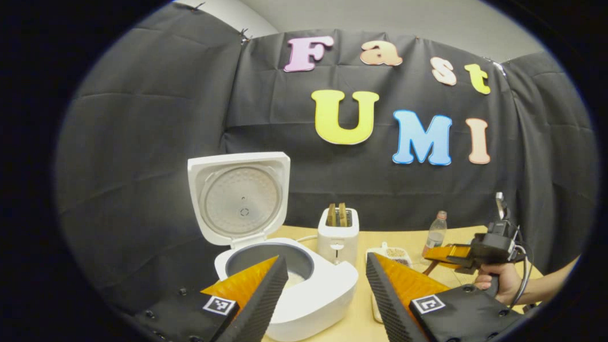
So how much further back is the point at 414,234 than the white rice cooker @ 301,296, then? Roughly is fine. -> 48 cm
what depth is the point at 397,282 at
Roughly is fine. -> 8 cm
depth from camera for the point at 334,254
Roughly is fine. -> 53 cm
camera to the point at 409,165 distance pls
Roughly is fine. -> 83 cm
How far do you reckon the point at 409,165 is from the white rice cooker @ 301,296? Roughly is fine. -> 85 cm
How far into the scene is the point at 450,195, counting from the camera? Roughly is fine. -> 77 cm
hey which is further back, the point at 320,295 or the point at 444,193 -> the point at 444,193
In the actual world, the point at 444,193 is how far from the point at 450,195? Roughly is fine. -> 5 cm
